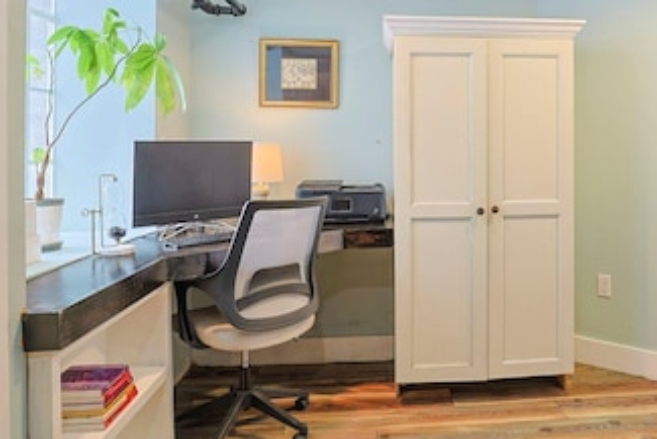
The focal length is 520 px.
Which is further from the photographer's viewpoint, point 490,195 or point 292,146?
point 292,146

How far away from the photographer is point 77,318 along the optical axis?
1.57 m

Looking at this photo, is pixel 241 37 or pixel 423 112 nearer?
pixel 423 112

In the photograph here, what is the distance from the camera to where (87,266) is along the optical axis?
2.00 meters

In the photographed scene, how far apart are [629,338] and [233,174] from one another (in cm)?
233

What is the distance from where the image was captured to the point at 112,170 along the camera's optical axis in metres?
2.84

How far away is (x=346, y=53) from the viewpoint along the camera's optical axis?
10.1 feet

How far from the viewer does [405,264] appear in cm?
267

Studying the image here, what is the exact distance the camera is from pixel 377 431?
8.25ft

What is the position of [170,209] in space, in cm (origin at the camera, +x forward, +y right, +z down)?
(253, -66, -7)

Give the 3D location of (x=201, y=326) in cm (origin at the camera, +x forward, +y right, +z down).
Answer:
(242, -49, 42)

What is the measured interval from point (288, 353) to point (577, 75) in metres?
2.37

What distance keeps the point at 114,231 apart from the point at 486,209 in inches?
64.2

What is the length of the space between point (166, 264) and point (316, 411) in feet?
3.67

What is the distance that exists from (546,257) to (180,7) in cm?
242

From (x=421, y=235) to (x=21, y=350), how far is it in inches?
65.3

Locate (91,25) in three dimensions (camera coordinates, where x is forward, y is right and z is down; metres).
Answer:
(2.79, -1.14, -0.99)

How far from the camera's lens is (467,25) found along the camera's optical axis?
94.7 inches

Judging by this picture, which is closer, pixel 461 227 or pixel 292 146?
pixel 461 227

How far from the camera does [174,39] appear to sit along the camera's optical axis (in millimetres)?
2960

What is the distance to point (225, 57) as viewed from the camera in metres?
3.16
